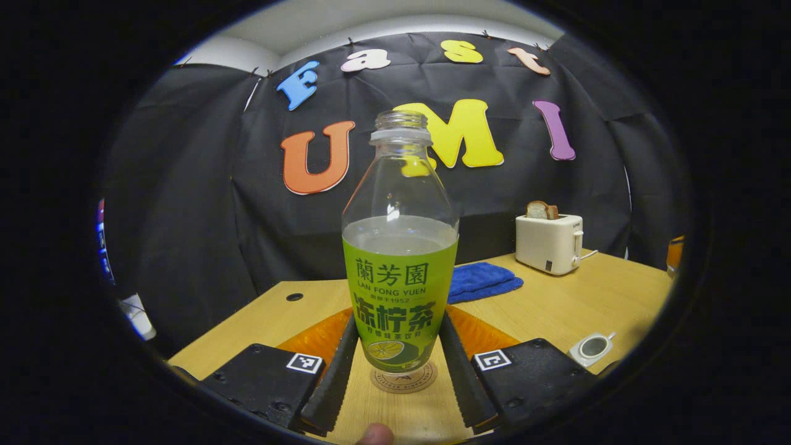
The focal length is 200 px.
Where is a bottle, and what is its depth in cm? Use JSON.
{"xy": [399, 220], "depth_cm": 8.1}
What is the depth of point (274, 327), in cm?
30.9
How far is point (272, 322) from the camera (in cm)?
32.7
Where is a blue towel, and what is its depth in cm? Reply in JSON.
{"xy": [482, 280], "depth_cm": 40.3}
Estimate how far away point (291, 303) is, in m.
0.439
